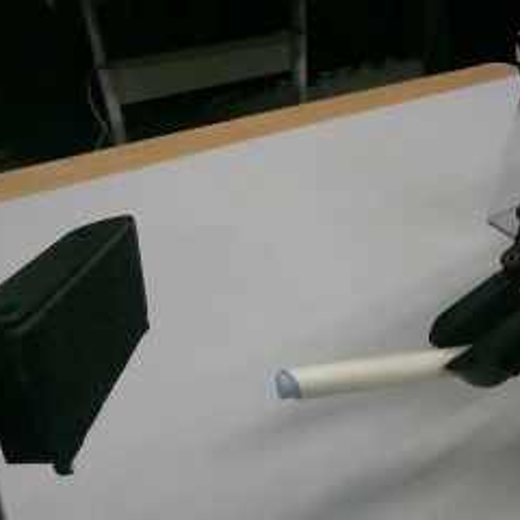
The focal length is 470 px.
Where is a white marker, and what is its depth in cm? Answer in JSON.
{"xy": [401, 369], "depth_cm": 18.7}
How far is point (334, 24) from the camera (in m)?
2.484
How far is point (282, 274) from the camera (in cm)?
31.7
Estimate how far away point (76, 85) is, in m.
1.664
